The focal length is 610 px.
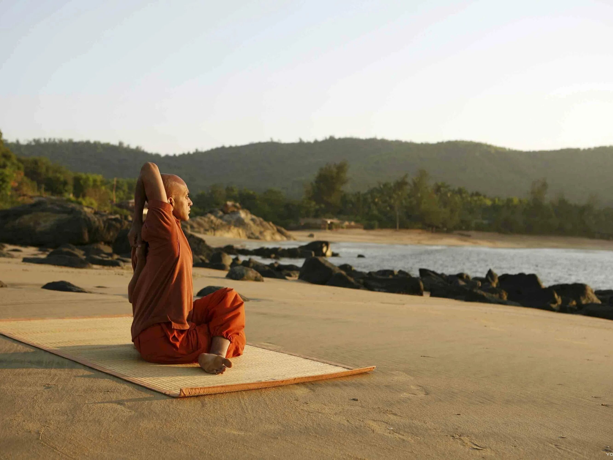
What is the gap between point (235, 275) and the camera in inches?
485

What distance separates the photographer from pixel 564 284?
49.3ft

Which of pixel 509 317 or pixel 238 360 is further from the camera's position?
pixel 509 317

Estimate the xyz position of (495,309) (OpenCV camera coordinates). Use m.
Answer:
(3.38, 1.42, 11.05)

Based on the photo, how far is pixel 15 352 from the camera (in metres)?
4.20

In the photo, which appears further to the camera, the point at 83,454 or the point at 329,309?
the point at 329,309

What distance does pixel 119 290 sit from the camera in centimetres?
892

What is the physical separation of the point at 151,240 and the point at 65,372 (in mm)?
971

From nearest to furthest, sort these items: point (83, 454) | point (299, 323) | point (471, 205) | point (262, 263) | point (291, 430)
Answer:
point (83, 454) < point (291, 430) < point (299, 323) < point (262, 263) < point (471, 205)

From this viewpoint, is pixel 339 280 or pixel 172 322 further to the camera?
pixel 339 280

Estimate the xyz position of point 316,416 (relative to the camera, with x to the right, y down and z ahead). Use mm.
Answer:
(51, 978, 3232)

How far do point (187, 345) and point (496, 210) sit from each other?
50523mm

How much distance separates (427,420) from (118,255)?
47.2ft

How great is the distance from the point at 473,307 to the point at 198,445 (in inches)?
356

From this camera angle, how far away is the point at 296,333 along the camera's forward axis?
19.5ft

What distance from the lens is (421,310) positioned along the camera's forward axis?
902cm

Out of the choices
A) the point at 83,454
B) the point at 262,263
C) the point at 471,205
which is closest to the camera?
the point at 83,454

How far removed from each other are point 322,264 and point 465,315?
257 inches

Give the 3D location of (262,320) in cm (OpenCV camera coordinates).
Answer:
(-49, 99, 674)

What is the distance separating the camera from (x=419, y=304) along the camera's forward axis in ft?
34.7

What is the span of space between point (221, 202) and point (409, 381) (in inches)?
1730

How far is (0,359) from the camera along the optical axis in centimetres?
396

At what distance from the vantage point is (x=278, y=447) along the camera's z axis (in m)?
2.75
